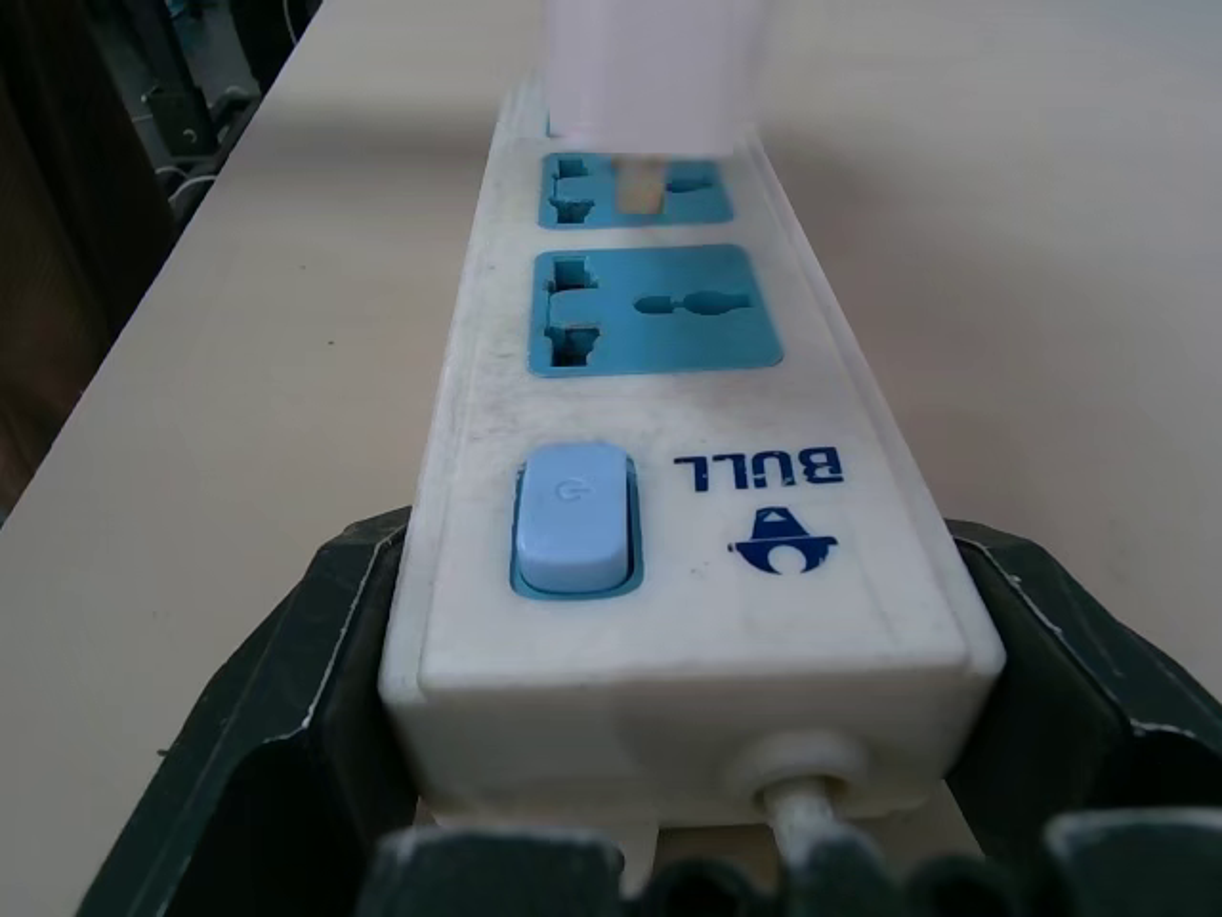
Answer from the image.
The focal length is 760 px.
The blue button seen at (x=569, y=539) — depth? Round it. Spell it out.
Seven centimetres.
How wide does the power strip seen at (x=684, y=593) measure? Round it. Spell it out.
Six centimetres.
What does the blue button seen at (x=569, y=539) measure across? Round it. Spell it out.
One centimetre.
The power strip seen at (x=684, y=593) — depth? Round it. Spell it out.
Seven centimetres.
